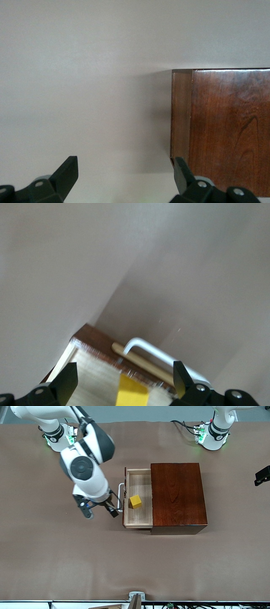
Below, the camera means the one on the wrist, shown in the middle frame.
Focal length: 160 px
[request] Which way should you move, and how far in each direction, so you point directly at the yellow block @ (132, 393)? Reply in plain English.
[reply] 0.005m right and 0.088m down to line up with the yellow block @ (132, 393).
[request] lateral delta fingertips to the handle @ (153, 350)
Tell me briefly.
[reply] Just about 0.041m right.
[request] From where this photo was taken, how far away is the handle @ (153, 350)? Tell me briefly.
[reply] Around 0.265m.
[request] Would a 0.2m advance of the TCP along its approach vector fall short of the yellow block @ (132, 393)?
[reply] No
